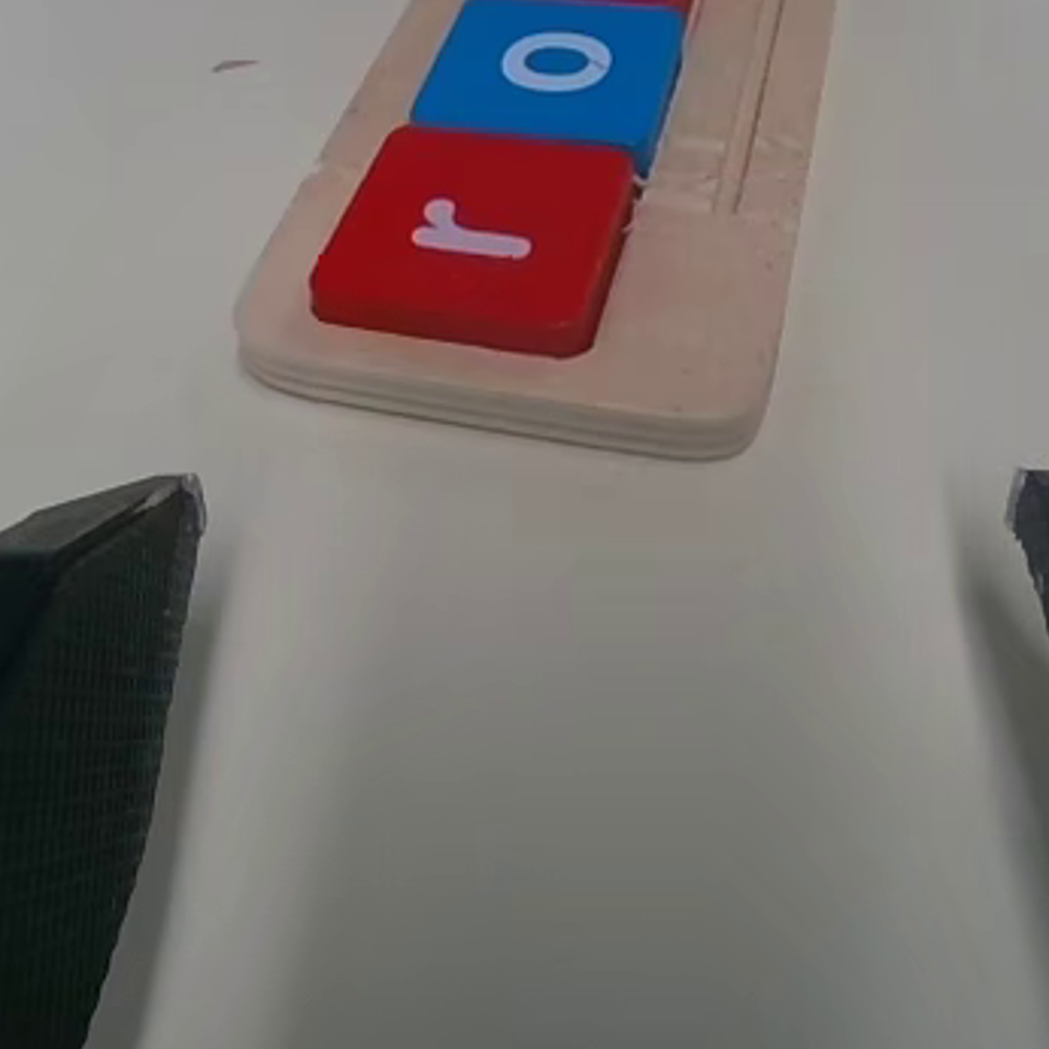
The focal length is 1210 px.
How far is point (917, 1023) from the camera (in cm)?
9.1
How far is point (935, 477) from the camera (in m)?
0.12
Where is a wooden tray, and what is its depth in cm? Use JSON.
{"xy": [671, 383], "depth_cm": 12.5}
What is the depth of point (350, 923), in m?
0.10
